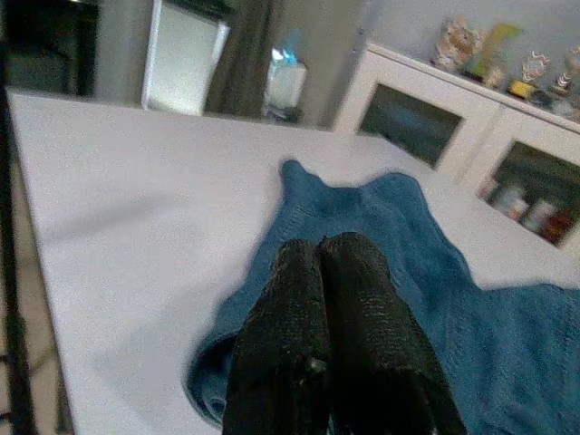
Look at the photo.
depth from camera for the blue jeans seen at [399, 245]
Answer:
0.305 metres
depth from camera for the surface at [283, 314]
Answer:
0.063 metres
depth from camera for the surface at [130, 352]
Answer:
0.203 metres
depth from camera for the surface at [569, 320]
Answer:
0.267 metres
